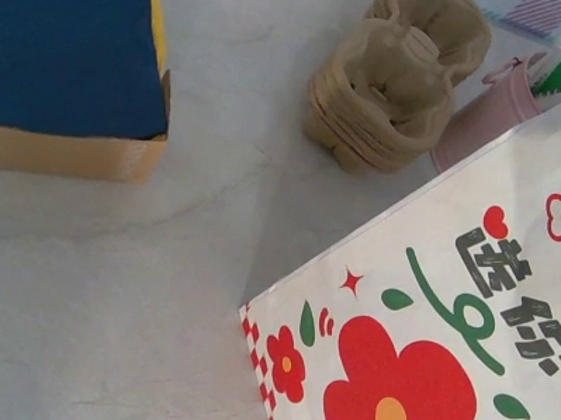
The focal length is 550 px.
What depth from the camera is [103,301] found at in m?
0.343

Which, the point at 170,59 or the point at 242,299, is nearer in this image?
the point at 242,299

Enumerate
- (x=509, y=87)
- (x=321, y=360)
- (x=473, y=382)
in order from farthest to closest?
(x=509, y=87)
(x=321, y=360)
(x=473, y=382)

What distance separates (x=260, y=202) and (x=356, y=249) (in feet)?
0.572

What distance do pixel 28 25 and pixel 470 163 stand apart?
0.972ft

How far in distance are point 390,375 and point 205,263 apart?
0.174 meters

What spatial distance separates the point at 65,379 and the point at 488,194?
252 millimetres

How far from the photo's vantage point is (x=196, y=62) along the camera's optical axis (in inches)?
18.25

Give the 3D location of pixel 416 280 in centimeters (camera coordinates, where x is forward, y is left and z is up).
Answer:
(23.9, -5.9, -3.0)

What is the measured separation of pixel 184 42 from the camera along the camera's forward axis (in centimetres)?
46.7

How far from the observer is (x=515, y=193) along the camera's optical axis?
0.195 m

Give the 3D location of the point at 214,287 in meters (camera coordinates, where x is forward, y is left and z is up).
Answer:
(0.385, 0.047, -0.055)

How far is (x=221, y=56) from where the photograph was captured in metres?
0.480

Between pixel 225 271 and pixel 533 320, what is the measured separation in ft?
0.783

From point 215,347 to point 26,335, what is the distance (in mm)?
121

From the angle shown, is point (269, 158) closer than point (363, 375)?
No

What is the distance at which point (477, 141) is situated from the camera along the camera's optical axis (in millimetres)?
517

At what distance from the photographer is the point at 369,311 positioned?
0.874 ft

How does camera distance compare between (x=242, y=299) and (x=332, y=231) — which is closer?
(x=242, y=299)

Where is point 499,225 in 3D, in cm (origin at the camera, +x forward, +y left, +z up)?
(20.2, -7.8, -0.6)

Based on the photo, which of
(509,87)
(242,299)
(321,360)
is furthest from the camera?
(509,87)

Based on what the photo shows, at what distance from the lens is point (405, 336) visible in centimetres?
24.7

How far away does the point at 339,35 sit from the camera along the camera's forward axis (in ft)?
1.863
